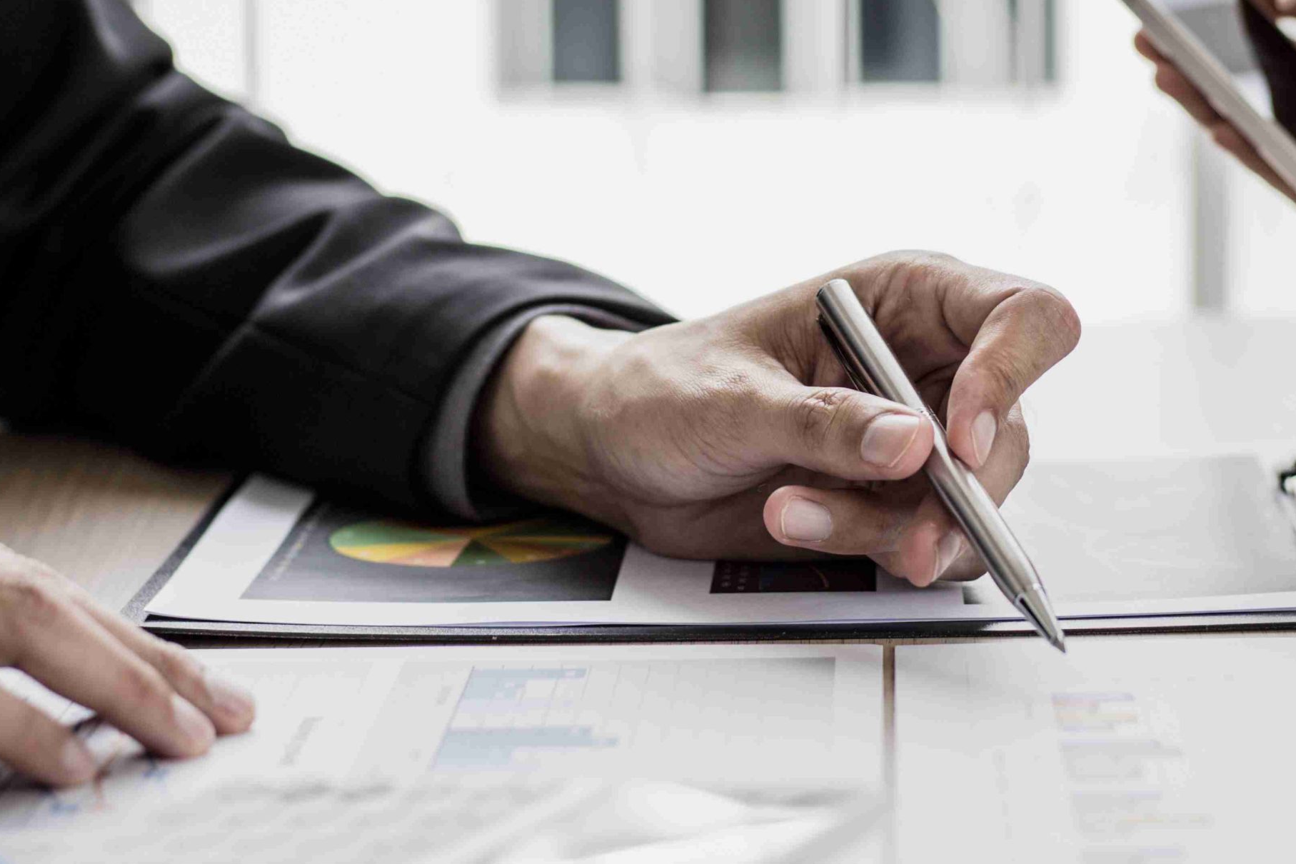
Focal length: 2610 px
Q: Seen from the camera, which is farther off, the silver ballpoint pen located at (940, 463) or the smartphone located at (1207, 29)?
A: smartphone
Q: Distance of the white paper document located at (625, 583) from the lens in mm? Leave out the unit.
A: 629
